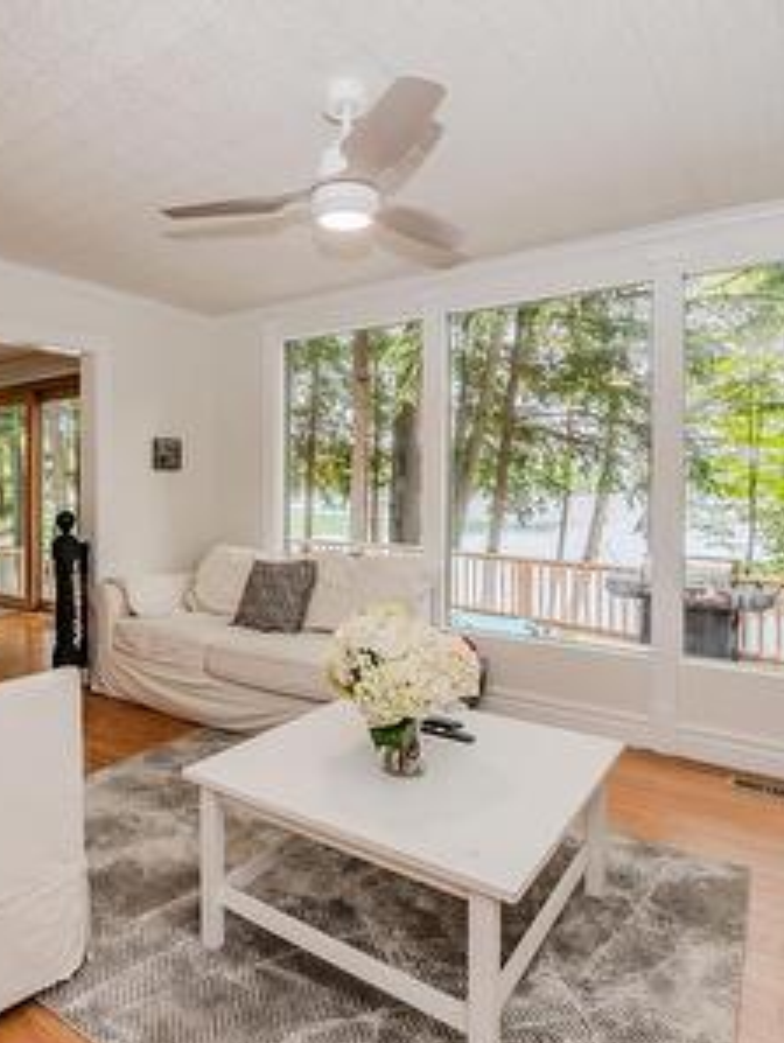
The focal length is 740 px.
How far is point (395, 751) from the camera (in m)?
2.006
